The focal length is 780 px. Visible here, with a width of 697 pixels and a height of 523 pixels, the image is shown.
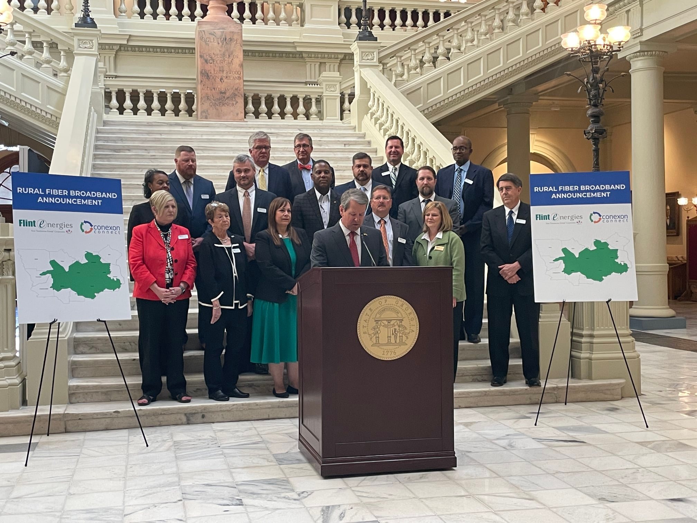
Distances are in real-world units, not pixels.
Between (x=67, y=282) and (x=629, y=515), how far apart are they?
12.1ft

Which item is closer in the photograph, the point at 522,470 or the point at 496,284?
the point at 522,470

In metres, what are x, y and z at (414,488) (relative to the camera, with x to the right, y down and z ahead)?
(0.35, 1.22, 4.20)

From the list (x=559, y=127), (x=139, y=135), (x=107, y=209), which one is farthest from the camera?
(x=559, y=127)

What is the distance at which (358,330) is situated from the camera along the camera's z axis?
173 inches

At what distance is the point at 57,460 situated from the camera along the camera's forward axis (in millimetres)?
4840

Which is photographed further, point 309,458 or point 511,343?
point 511,343

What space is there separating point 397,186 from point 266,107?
8.72m

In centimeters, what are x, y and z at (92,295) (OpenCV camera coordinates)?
(-172, 23, 526)

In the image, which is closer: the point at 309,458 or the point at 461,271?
the point at 309,458

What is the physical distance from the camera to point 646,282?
11.8m

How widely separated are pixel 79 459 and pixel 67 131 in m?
4.45

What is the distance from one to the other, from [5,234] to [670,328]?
380 inches

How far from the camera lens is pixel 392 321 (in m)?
4.45

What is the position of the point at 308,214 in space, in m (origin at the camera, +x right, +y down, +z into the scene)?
(-0.32, -0.39, 6.39)

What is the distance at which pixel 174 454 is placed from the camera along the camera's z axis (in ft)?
16.1

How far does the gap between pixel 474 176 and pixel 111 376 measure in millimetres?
3516

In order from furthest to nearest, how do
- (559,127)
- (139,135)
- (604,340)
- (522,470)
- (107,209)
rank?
1. (559,127)
2. (139,135)
3. (604,340)
4. (107,209)
5. (522,470)

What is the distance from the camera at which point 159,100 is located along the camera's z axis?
16016mm

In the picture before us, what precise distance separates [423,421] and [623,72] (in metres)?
11.8

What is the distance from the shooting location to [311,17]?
16.1 m

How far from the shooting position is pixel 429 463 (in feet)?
14.7

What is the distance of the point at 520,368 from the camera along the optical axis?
6758mm
